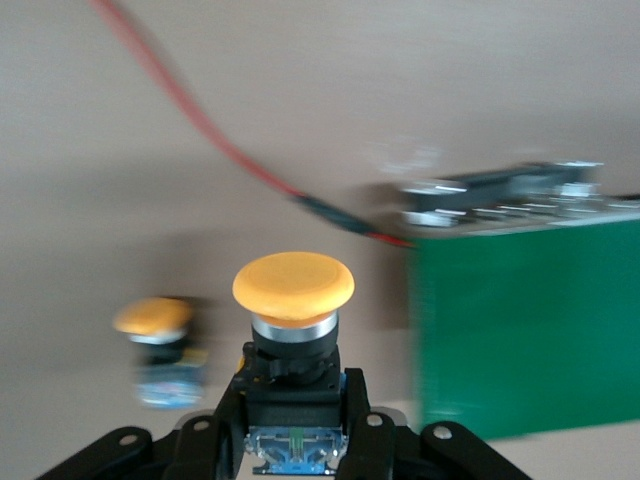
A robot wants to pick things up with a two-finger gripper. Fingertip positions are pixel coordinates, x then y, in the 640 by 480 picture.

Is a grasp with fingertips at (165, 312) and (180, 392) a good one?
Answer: No

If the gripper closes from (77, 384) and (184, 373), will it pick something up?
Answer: No

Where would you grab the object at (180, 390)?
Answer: [[133, 352], [212, 344]]

